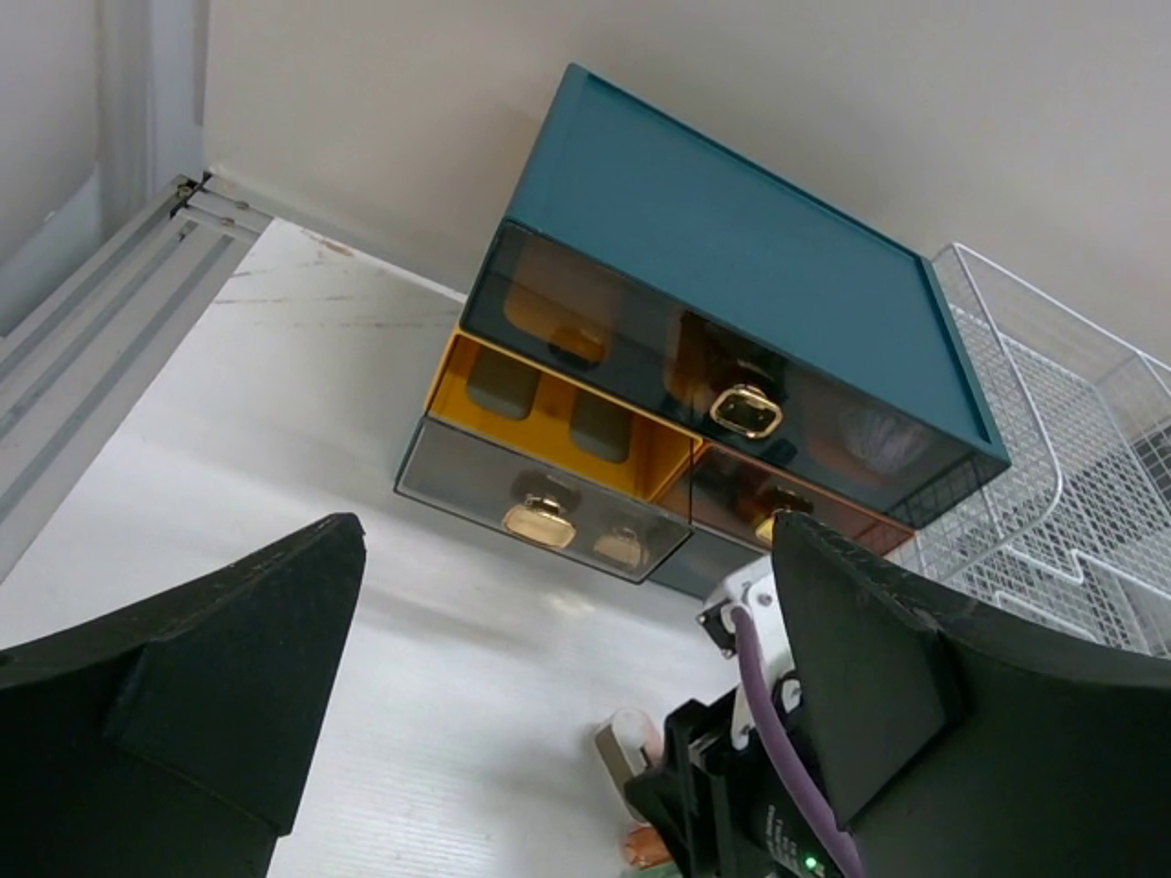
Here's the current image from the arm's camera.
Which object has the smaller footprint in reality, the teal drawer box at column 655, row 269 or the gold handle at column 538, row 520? gold handle
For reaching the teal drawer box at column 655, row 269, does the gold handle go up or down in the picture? up
